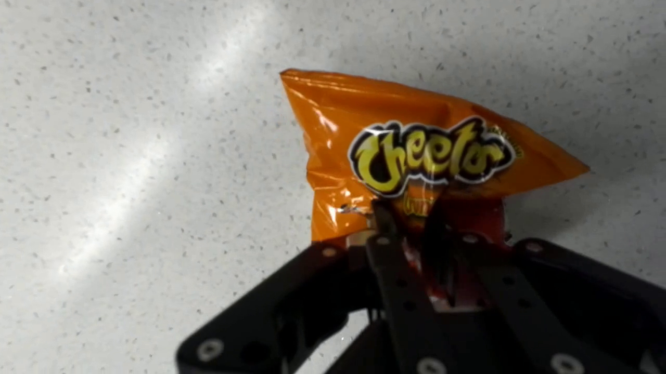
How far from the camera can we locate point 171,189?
20.3 cm

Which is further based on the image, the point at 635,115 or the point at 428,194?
the point at 635,115

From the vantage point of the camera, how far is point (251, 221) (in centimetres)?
20.5

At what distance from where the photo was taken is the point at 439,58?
0.585 ft

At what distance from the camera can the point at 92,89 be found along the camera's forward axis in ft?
0.627

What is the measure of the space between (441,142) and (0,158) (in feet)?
0.748

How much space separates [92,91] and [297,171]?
0.361ft

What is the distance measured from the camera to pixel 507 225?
0.650ft

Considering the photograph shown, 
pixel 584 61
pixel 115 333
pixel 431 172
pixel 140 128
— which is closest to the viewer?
pixel 431 172

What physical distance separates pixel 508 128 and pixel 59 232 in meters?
0.235

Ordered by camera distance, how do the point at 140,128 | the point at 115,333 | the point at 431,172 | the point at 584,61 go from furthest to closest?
the point at 115,333 → the point at 140,128 → the point at 584,61 → the point at 431,172

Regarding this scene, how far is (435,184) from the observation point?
5.49 inches

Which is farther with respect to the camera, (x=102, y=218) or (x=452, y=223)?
(x=102, y=218)

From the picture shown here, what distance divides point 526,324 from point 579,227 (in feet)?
0.473

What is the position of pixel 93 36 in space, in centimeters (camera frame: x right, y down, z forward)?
(-11.8, -7.1, 18.4)

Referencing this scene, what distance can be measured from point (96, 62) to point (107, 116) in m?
0.026

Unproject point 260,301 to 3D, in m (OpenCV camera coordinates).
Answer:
(-0.019, 0.030, 0.097)

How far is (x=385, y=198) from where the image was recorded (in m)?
0.149

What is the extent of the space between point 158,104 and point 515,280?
0.177 meters

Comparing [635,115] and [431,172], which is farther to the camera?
[635,115]

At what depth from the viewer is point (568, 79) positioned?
177mm

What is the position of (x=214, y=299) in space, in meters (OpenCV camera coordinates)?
(-0.070, 0.068, 0.219)

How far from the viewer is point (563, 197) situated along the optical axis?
0.631 feet
